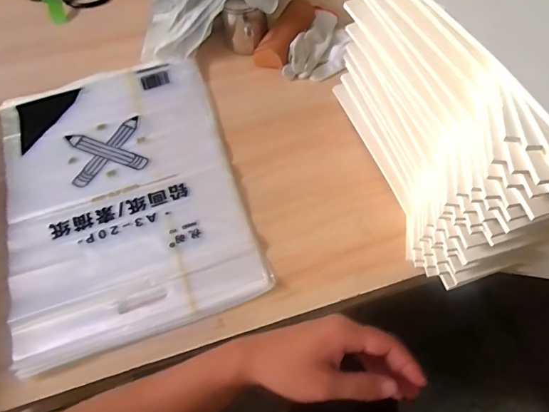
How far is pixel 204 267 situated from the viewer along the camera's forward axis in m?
0.552

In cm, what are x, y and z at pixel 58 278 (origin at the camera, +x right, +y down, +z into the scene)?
(-28.2, 9.7, 55.5)

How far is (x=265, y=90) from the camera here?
74.2 centimetres

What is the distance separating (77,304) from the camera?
53.4 centimetres

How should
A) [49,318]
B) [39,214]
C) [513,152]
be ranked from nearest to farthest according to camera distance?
[513,152] < [49,318] < [39,214]

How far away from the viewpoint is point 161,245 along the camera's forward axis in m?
0.573

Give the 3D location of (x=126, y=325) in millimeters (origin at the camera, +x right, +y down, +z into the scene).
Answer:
(-186, 152, 518)

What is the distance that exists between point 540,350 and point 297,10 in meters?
1.059

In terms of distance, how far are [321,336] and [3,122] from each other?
66.2 centimetres

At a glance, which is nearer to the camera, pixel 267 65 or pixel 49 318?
pixel 49 318

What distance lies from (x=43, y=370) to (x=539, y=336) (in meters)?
1.163

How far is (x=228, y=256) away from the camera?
1.823ft

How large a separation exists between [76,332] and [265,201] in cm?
30.0

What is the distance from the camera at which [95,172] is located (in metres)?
0.653

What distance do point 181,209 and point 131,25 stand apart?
1.587ft

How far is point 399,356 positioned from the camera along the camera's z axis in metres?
0.312

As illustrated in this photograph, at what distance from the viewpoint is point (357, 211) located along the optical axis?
0.587 metres

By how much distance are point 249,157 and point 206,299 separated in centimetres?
24.3

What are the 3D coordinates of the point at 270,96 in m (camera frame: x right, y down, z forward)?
(-0.004, -0.191, 0.734)

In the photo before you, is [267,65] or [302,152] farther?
[267,65]

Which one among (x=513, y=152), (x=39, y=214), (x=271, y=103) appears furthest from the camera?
(x=271, y=103)

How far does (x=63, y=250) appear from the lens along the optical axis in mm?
582

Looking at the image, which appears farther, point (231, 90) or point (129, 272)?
point (231, 90)
